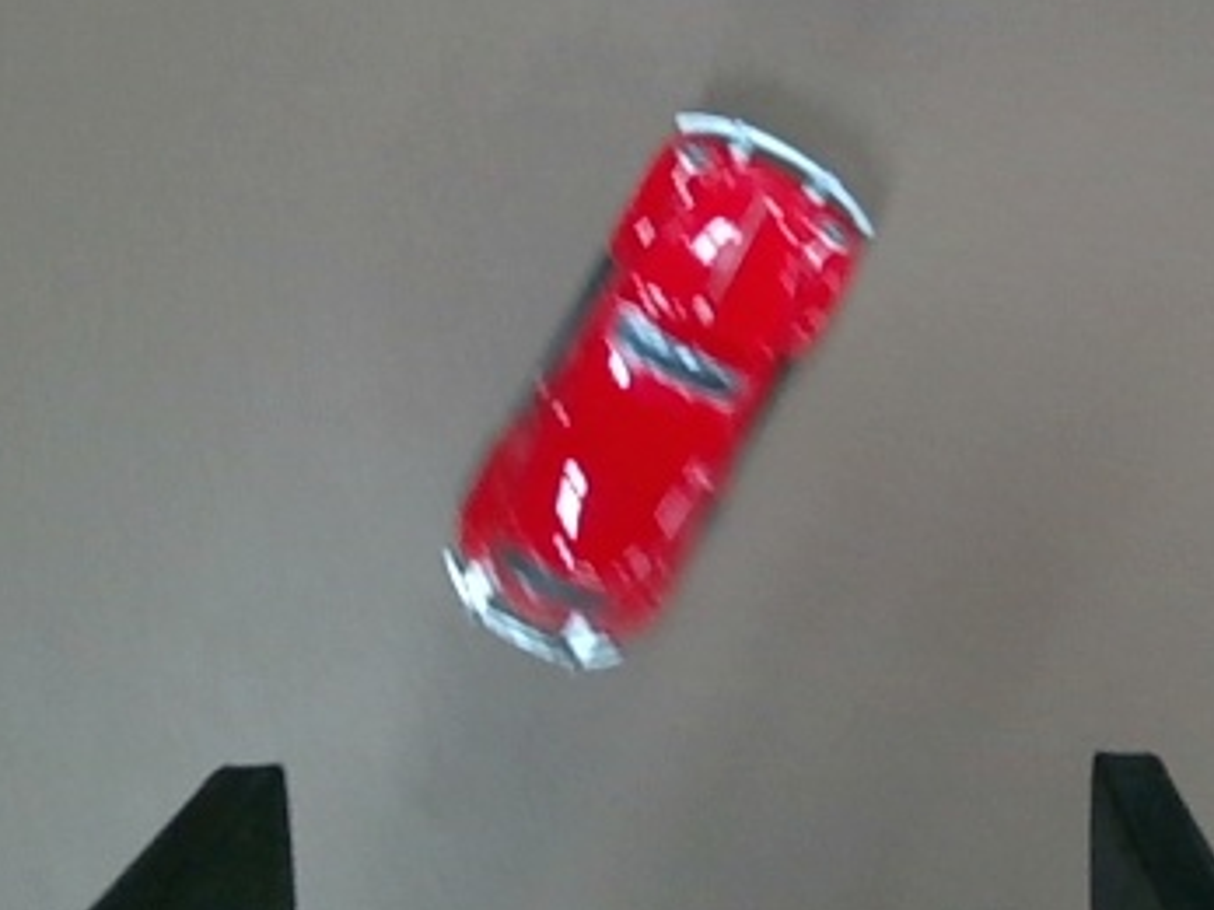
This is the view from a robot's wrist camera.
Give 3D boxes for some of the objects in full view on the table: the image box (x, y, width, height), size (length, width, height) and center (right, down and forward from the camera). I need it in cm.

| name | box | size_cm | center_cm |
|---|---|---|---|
| red toy car | [444, 112, 427, 556] | [11.9, 4.5, 2.2] | [0.8, -1.0, 27.5] |

